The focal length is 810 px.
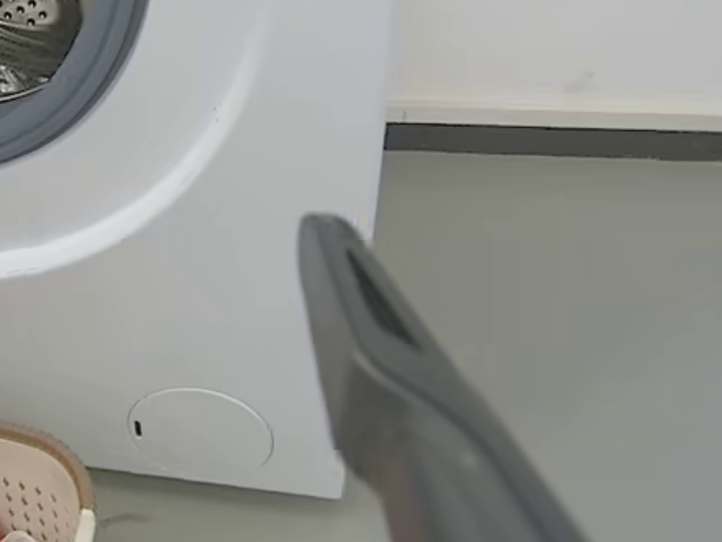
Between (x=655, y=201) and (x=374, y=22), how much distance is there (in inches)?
30.27

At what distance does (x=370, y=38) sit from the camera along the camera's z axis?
429mm

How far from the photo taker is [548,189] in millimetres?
1116

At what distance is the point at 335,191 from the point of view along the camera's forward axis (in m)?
0.49

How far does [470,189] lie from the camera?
110.4cm

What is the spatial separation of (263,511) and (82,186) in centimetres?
33.5

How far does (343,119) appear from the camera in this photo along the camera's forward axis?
45.9 centimetres

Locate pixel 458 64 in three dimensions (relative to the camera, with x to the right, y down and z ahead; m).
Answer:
(0.119, -0.263, 1.078)

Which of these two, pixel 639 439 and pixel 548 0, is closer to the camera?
pixel 639 439

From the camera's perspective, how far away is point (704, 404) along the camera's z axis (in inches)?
33.62

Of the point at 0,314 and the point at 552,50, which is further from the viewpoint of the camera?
the point at 552,50

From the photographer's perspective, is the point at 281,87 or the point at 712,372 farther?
the point at 712,372

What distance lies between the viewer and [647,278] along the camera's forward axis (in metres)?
0.99

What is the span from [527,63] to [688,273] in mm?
306

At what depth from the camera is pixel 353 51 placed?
1.423 feet

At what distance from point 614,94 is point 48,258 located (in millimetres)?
817

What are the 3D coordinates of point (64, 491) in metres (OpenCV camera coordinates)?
(-0.203, 0.156, 0.547)

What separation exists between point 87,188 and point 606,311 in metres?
0.61

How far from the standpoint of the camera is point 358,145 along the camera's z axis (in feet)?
1.54

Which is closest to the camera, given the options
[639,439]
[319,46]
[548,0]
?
[319,46]

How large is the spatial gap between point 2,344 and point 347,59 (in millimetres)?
335

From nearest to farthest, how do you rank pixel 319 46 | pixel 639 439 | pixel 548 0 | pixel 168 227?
1. pixel 319 46
2. pixel 168 227
3. pixel 639 439
4. pixel 548 0

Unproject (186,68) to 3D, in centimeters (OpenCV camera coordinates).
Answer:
(-9.9, -11.8, 45.5)
